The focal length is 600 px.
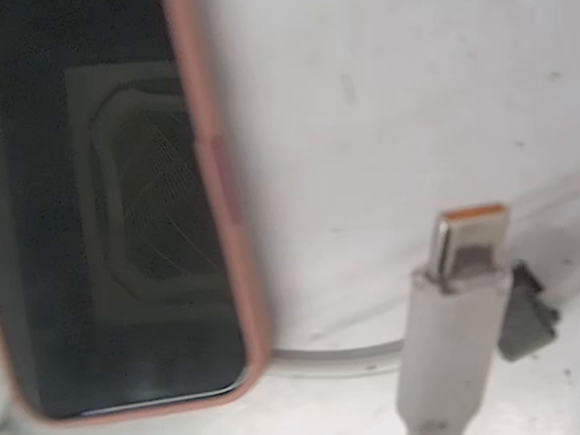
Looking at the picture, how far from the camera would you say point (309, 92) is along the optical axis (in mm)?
151

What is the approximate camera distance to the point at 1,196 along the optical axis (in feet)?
0.58

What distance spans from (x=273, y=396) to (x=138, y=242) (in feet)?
0.17

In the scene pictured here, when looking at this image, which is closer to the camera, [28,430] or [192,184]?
[192,184]

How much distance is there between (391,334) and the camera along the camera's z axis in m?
0.15

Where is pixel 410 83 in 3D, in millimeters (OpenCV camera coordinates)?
(29, -30, 140)

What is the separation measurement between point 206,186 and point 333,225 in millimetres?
31

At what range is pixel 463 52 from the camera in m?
0.13

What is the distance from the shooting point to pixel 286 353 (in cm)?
16.8

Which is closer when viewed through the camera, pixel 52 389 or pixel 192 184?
pixel 192 184

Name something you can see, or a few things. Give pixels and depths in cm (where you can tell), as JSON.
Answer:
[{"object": "white charging cable", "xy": [446, 354]}, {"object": "dark-screened phone", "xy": [59, 86], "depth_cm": 16.4}]

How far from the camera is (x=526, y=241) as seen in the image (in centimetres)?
13.4

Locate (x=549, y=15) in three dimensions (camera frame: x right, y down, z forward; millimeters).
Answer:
(58, -42, 124)

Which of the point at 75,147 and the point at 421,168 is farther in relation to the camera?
the point at 75,147

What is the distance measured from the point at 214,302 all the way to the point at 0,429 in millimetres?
102

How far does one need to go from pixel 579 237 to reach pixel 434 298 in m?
0.07

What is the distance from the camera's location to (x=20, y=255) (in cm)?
17.9

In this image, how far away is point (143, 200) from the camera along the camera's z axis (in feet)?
0.53
